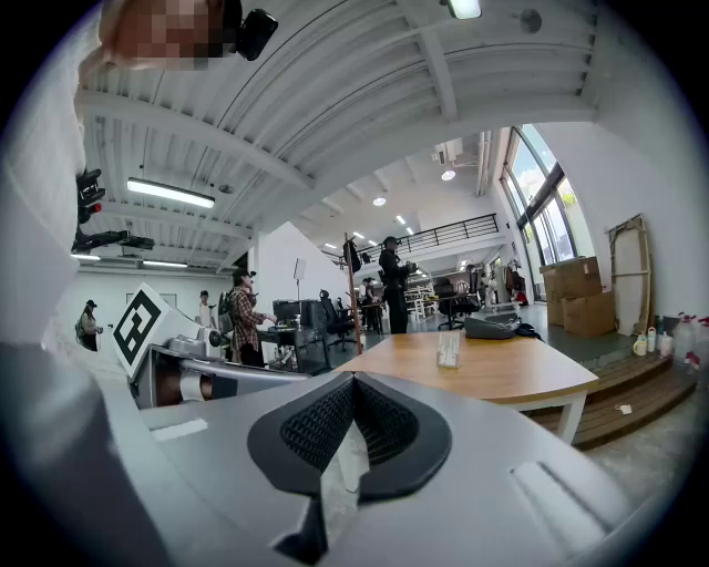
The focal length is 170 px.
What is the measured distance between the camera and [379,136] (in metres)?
1.50

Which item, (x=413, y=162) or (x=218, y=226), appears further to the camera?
(x=413, y=162)

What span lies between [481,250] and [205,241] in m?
8.67

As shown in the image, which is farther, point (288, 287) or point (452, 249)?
point (452, 249)

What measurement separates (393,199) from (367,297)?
14.047 feet

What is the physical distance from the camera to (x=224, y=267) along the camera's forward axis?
4008 millimetres

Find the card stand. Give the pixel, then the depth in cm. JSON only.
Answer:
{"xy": [448, 350], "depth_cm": 63.0}

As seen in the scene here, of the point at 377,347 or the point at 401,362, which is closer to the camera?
the point at 401,362

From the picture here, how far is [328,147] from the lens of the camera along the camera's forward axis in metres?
1.63

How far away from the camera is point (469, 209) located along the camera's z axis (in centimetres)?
541.2

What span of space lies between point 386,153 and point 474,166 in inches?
222.29

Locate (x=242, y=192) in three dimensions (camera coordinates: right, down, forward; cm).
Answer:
(-167.3, -142.0, 201.9)

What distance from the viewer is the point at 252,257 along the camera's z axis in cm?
319.3

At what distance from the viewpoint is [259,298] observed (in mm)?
2841

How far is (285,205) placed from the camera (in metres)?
2.43

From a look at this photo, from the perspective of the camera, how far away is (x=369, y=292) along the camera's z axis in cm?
435.6

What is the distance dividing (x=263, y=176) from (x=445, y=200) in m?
6.38

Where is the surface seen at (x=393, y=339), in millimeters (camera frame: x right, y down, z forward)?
(319, 424, 1312)
